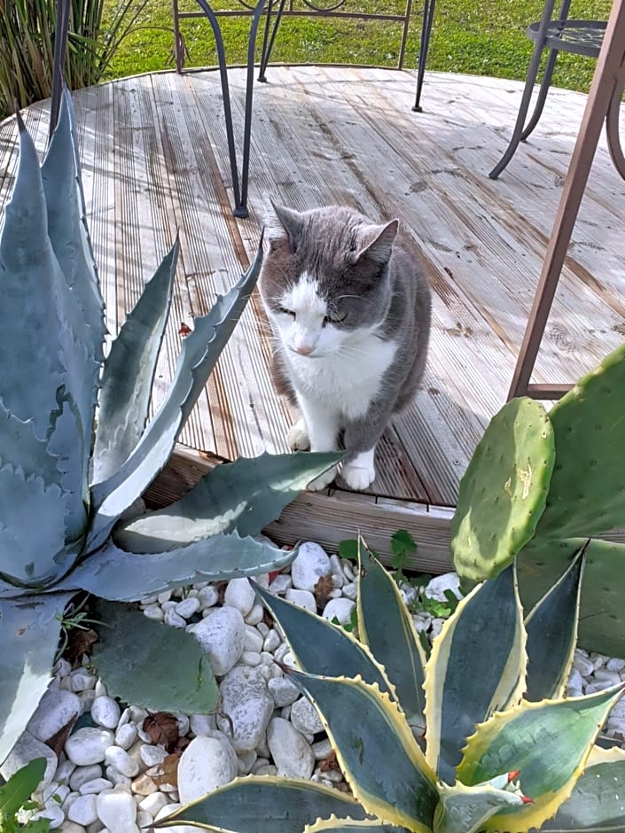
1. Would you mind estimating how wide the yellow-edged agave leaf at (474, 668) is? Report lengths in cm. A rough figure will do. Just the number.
8
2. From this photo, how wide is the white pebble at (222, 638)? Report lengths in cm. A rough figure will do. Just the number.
5
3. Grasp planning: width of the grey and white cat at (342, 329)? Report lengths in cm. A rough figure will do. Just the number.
17
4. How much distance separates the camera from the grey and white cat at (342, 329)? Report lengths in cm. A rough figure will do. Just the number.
107
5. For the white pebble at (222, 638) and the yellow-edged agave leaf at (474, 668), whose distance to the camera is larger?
white pebble
